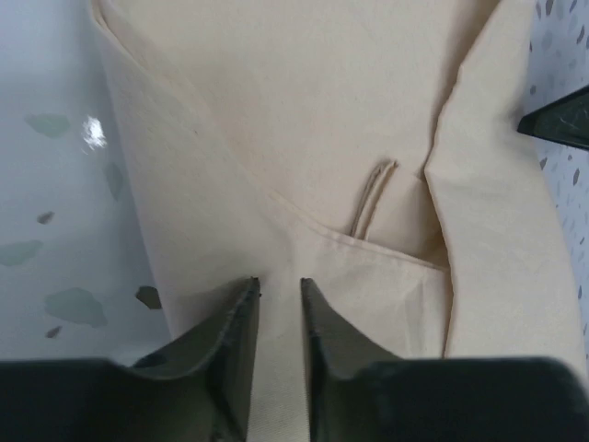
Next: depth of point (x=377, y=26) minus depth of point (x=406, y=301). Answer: -5.1 cm
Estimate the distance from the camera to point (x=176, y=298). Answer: 14.5 cm
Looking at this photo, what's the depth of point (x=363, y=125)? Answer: 19.3 cm
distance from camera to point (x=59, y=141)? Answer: 11.9 cm
